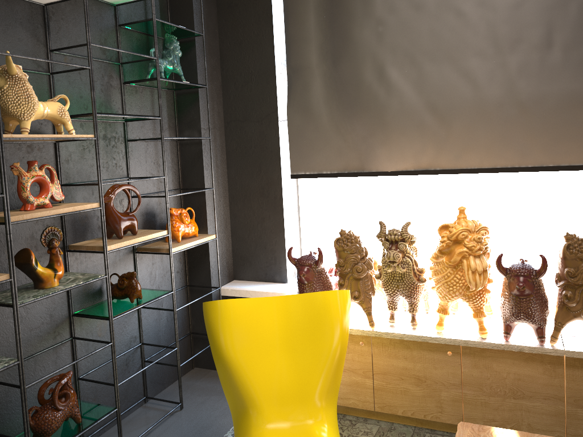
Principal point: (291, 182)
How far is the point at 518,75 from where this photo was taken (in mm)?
2848

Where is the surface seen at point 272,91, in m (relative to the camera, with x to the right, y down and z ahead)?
(-0.13, -0.62, 3.48)

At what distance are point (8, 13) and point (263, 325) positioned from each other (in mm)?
1824

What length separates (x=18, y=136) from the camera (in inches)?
80.7

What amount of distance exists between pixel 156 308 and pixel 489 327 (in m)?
1.88

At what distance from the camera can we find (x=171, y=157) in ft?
11.1

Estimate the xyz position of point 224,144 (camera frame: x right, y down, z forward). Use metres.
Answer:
(-0.49, -0.27, 3.65)

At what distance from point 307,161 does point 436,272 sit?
49.4 inches

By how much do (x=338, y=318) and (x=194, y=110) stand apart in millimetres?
1855

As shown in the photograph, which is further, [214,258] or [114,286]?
[214,258]

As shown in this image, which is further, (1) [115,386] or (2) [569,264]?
(1) [115,386]

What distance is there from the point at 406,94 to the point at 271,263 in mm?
1485

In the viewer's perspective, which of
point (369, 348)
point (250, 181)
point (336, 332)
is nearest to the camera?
point (336, 332)

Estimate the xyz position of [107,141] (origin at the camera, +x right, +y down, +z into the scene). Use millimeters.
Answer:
(-1041, -230, 2854)

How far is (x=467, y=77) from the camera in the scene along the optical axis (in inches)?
116

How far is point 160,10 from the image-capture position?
10.8 ft

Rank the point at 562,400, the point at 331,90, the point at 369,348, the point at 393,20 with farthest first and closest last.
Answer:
the point at 331,90 > the point at 393,20 > the point at 369,348 > the point at 562,400

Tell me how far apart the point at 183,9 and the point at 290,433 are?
265cm

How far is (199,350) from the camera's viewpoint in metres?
3.54

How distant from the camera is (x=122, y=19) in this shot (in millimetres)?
2985

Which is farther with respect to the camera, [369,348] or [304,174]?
[304,174]

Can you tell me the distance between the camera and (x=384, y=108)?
3139 mm

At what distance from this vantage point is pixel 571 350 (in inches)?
89.3
